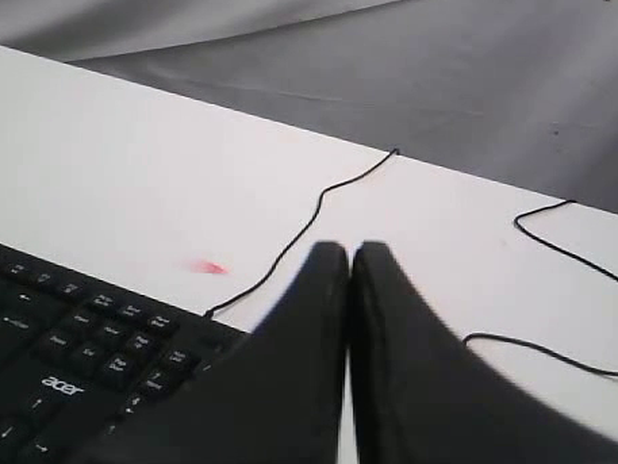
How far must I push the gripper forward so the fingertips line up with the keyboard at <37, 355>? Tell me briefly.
The keyboard at <37, 355>: 0.190 m.

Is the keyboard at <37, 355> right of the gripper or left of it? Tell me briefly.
I'm going with left.

